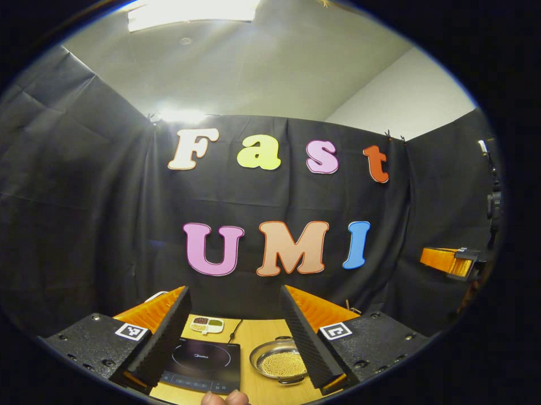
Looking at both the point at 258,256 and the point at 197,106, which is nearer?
the point at 258,256

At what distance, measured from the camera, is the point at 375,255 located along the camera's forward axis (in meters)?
0.850

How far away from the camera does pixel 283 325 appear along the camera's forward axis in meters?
0.729

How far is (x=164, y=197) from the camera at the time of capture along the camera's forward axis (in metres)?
0.807

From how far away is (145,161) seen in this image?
83.9 cm

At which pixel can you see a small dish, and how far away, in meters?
[206, 324], 0.638 meters

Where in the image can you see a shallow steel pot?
(282, 362)

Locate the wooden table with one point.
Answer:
[258, 338]

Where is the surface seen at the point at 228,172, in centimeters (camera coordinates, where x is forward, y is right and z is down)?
(86.1, -20.4, -16.7)

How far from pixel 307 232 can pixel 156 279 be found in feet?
2.703

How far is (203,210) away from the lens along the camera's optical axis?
81.5cm

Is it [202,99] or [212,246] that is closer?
[212,246]

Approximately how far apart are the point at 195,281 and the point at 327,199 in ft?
2.628

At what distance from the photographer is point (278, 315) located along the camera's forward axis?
0.789 m

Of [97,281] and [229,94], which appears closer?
[97,281]

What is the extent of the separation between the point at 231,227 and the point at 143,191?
0.544 m

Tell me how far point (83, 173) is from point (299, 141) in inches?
42.04

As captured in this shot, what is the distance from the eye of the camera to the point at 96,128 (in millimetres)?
454

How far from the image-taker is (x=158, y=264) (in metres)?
0.736

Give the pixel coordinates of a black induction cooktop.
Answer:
(202, 365)

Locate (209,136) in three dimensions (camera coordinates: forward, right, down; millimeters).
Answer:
(896, -321, -422)
